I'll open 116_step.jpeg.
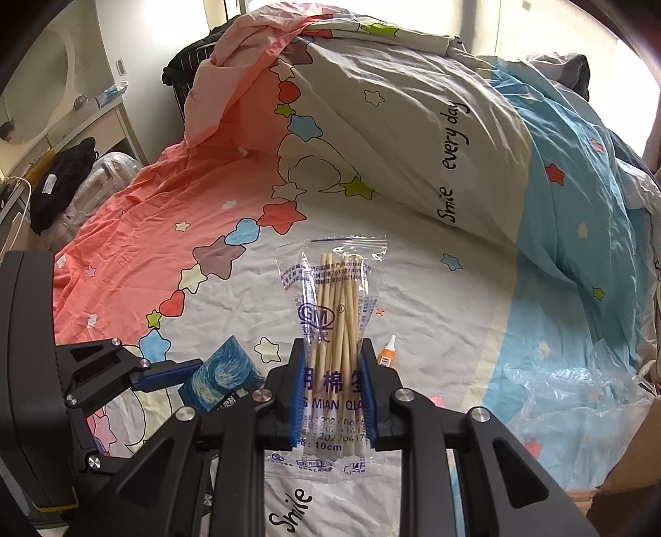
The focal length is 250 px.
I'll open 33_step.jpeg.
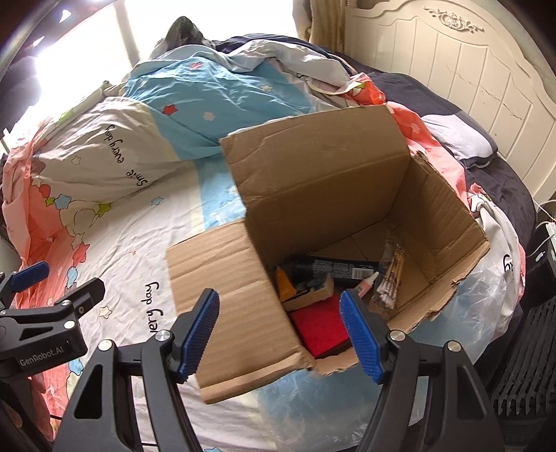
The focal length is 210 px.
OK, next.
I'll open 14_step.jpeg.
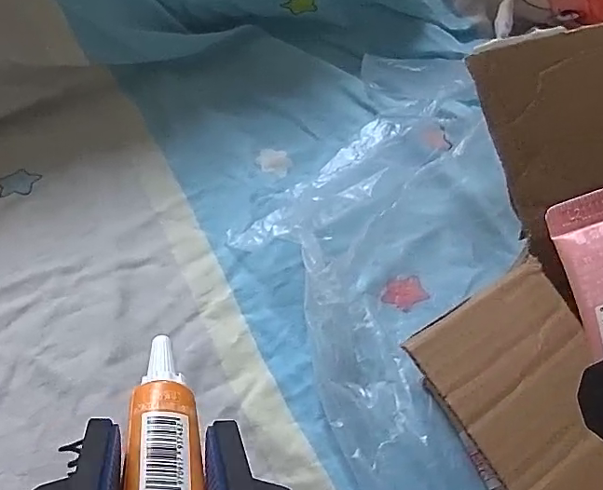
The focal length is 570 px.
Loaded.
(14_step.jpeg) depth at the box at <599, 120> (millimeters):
270
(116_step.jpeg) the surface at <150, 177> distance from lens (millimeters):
494
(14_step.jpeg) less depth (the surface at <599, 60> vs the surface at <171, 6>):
surface at <599, 60>
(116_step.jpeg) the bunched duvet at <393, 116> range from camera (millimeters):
311
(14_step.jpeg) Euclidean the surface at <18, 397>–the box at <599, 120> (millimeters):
371
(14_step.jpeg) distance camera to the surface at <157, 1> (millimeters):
433
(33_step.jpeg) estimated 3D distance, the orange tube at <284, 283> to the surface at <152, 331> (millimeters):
244
